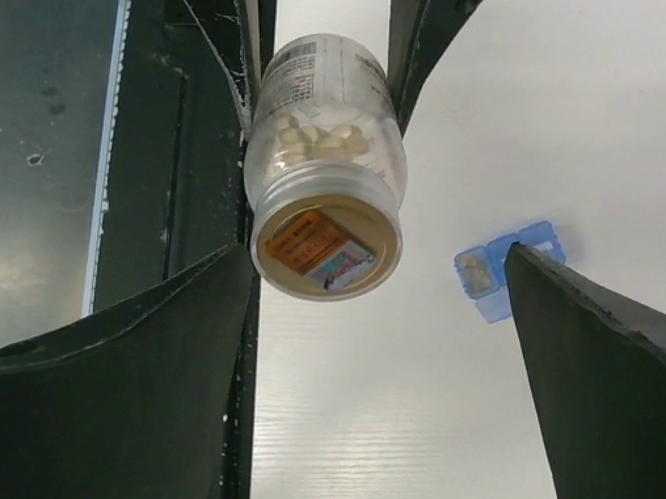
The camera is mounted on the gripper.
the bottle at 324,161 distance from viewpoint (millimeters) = 135
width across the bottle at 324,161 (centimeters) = 4.9
